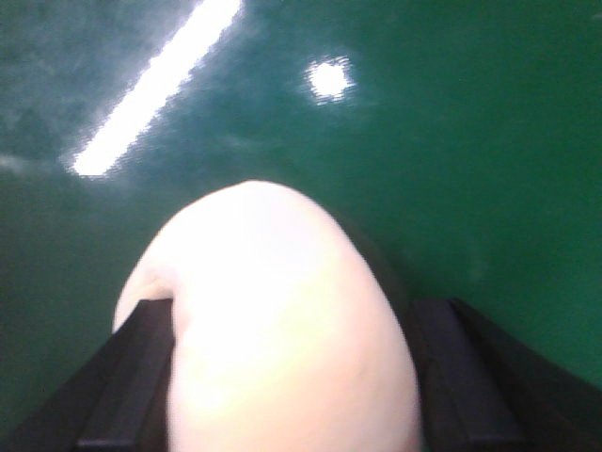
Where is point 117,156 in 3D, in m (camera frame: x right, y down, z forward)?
(-0.060, -0.018, 0.155)

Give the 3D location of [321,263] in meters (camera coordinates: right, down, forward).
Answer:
(0.004, 0.011, 0.097)

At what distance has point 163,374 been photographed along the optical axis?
87 mm

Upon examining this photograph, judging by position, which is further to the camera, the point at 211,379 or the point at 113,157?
the point at 113,157

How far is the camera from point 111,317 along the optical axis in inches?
5.92

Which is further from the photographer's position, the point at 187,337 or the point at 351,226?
the point at 351,226

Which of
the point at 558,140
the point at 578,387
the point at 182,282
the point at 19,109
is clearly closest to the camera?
the point at 578,387

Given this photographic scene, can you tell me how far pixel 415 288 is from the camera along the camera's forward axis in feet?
0.458

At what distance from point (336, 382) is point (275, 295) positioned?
0.064 feet

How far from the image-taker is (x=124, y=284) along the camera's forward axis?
0.149 metres

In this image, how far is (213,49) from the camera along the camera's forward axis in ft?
0.505

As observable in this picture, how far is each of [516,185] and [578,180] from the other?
19 millimetres

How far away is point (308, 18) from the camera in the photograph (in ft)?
0.487

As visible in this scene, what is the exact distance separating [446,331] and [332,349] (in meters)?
0.027

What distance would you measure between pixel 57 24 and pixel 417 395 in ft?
0.541

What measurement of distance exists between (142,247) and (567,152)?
0.132 metres

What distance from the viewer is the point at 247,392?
8.2 centimetres

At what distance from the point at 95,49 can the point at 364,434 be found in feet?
0.480

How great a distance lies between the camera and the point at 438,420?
3.34 inches

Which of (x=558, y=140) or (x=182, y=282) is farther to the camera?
(x=558, y=140)

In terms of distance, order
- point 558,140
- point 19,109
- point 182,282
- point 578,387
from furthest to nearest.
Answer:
point 19,109 > point 558,140 > point 182,282 > point 578,387

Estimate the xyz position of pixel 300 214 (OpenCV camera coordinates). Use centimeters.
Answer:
(0.0, 0.1, 10.9)

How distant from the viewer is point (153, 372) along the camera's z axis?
8.7 centimetres
